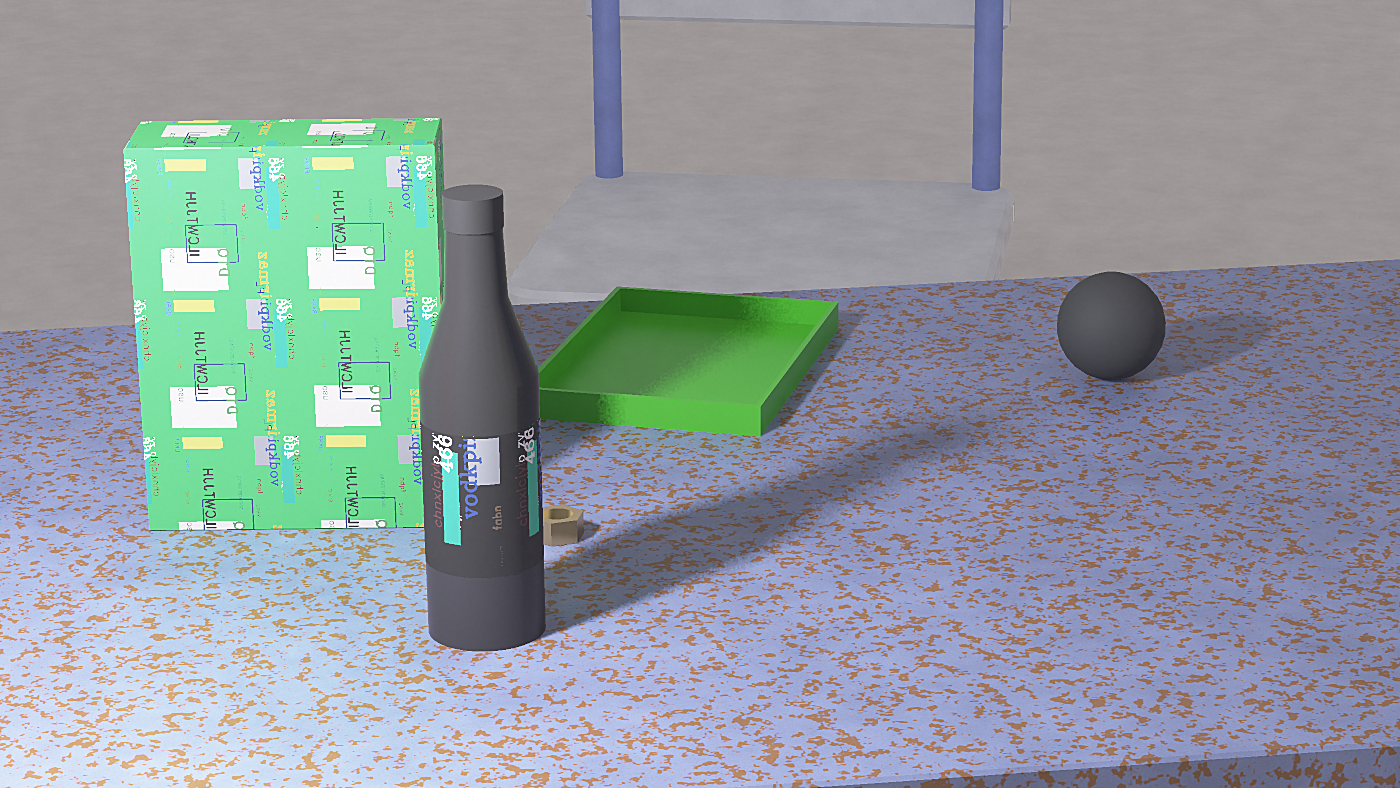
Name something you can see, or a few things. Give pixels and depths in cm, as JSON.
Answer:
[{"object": "tray", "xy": [685, 360], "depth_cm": 212.3}, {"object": "nut", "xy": [562, 525], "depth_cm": 183.2}]

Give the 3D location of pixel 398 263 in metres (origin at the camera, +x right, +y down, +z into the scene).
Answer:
(-0.162, -0.070, 1.812)

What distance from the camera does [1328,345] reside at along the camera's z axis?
2.15 meters

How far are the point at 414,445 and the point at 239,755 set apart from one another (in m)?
0.30

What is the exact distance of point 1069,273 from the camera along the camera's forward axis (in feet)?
15.20

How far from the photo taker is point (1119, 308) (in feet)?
6.73

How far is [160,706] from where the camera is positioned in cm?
164.2

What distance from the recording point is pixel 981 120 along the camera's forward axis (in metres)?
3.32

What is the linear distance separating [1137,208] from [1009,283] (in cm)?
269.7

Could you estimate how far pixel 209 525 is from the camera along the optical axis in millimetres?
1861

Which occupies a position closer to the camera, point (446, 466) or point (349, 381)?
point (446, 466)

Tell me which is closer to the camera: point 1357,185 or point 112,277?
point 112,277

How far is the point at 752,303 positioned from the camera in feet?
7.20

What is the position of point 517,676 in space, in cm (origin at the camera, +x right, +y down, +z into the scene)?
(-9.0, 14.0, 167.1)

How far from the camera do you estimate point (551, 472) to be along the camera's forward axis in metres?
1.94

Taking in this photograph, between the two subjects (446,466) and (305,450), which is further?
(305,450)

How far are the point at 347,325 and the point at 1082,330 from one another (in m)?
0.48

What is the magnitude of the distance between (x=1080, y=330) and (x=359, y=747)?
0.64m
